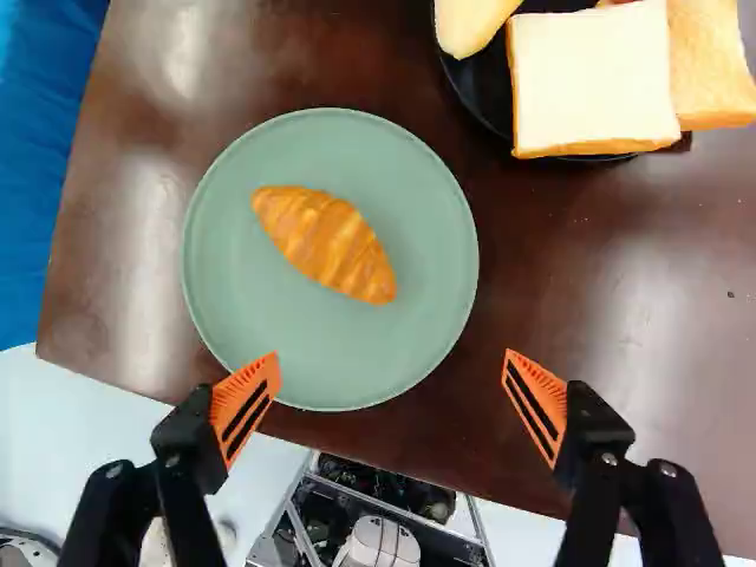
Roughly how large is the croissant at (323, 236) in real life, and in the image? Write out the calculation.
Physical span ≈ 13.2 cm
Edge pixels: (273, 186), (389, 302)
Apparent span = √((389 − 273)² + (302 − 186)²) = 164 px
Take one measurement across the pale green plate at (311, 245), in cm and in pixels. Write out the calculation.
Physical span ≈ 26.0 cm
Edge pixels: (203, 177), (456, 338)
Apparent span = √((456 − 203)² + (338 − 177)²) = 300 px
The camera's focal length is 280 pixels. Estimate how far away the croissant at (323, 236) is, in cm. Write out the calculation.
Depth = focal length × physical span ÷ apparent span = 280 × 13.2 ÷ 164 = 22.5 cm
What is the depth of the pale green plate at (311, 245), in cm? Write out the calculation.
Depth = focal length × physical span ÷ apparent span = 280 × 26.0 ÷ 300 = 24.3 cm
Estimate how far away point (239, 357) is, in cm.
25.5
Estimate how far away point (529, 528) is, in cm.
98.9
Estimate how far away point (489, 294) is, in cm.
25.4
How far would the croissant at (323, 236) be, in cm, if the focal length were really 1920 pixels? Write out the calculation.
Depth = focal length × physical span ÷ apparent span = 1920 × 13.2 ÷ 164 = 154.5 cm
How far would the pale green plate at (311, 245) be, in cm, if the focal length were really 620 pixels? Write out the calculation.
Depth = focal length × physical span ÷ apparent span = 620 × 26.0 ÷ 300 = 53.7 cm
